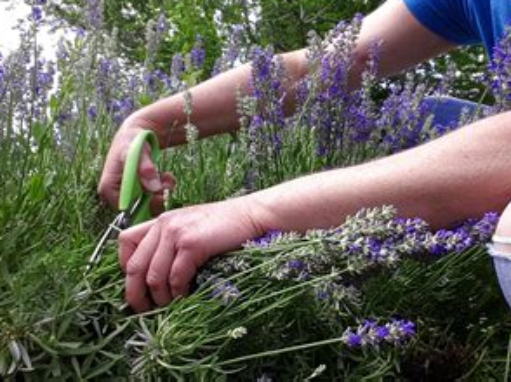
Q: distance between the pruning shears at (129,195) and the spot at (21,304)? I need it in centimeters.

22.2

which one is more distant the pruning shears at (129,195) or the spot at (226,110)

spot at (226,110)

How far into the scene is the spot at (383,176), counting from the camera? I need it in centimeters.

145.6

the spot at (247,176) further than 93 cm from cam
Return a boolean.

True

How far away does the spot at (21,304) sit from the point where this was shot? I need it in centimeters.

133.9

